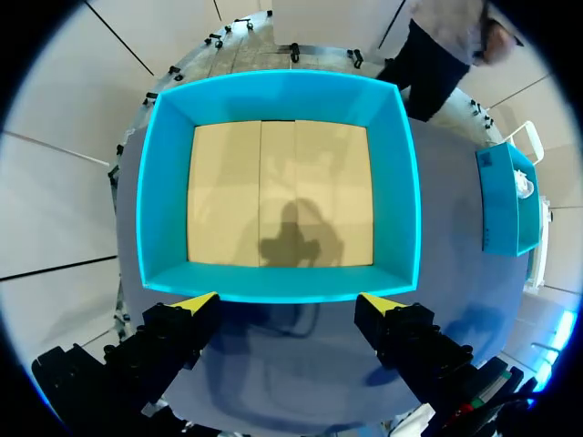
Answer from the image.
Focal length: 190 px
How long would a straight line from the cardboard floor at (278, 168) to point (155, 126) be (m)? 0.227 meters
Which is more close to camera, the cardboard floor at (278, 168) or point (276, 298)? point (276, 298)
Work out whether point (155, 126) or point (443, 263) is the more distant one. point (443, 263)
